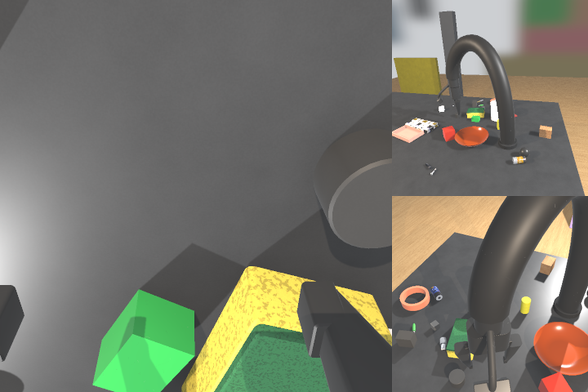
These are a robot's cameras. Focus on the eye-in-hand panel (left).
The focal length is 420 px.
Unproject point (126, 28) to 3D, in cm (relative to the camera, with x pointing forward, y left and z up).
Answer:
(14.0, 2.3, 5.6)

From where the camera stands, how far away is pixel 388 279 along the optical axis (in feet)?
0.681

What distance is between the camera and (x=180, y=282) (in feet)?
0.679

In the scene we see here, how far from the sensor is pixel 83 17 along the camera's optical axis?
13.8cm

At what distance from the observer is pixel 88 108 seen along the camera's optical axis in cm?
15.6

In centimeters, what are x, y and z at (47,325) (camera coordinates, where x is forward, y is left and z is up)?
(22.4, 7.9, -6.9)

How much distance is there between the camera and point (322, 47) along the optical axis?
14.4cm

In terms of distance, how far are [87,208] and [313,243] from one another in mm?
103

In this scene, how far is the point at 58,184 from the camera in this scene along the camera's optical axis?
0.573ft

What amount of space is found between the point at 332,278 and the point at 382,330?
0.032 meters

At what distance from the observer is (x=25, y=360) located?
0.241m

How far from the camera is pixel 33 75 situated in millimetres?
149

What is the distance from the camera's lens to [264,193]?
0.178m

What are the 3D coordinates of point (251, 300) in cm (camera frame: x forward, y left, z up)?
(18.3, -2.4, -4.5)

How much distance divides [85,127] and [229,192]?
64 millimetres
